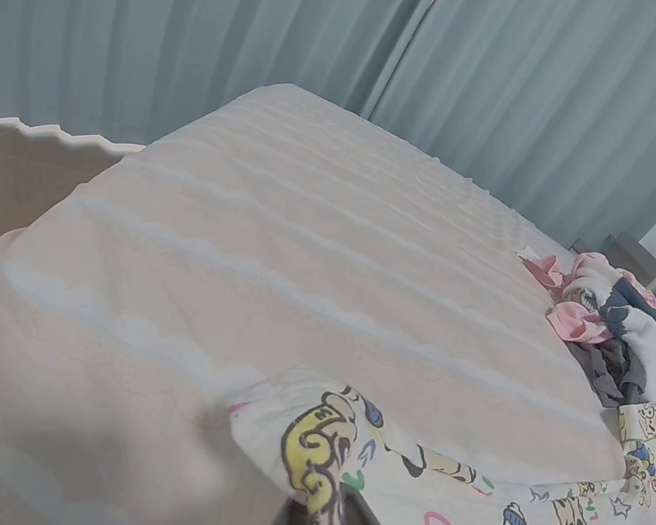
Input: How far off is pixel (174, 160) from whoever took this picture, in m? No need to be exact. Leave out the unit.
Output: 0.28
Input: From where the camera is, is pixel (218, 416) the more distant one compared to pixel (321, 189)? Yes or no?
Output: no
Input: distance from camera to pixel (513, 173), in m? No need to be exact. Leave out the unit.
Output: 1.22
Input: camera to pixel (222, 89) distance pls
Measure in m. No need to be exact. Leave out the unit.
Output: 1.03
Input: Hey, which is nearer the camera, pixel (229, 305) or pixel (213, 380)?
Output: pixel (213, 380)
